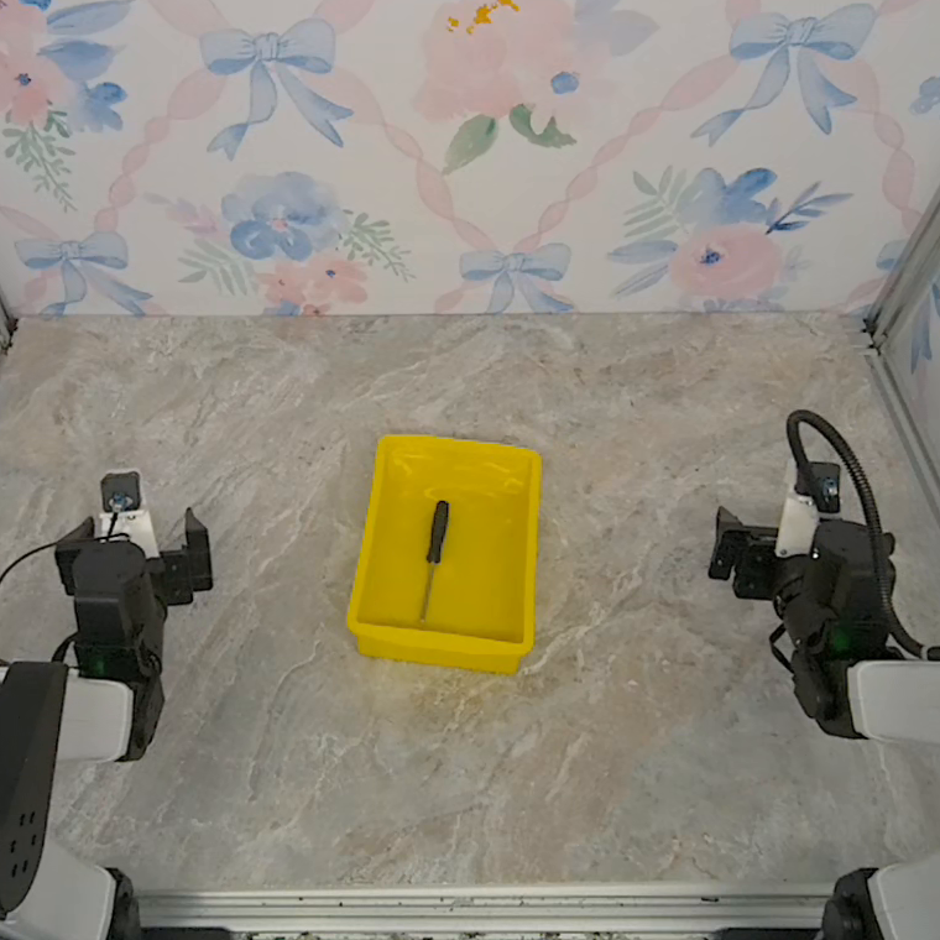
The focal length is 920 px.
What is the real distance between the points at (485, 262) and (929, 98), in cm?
52.2
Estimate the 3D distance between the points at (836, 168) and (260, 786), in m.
0.930
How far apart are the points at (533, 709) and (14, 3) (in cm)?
87.1
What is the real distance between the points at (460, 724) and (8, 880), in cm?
51.4
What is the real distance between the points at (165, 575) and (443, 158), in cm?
56.8
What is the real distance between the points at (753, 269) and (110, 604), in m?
0.911
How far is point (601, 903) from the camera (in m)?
0.819
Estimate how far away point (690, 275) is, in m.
1.203
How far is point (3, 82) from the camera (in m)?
0.991
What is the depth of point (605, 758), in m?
0.871
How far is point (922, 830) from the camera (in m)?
0.830
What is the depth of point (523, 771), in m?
0.868
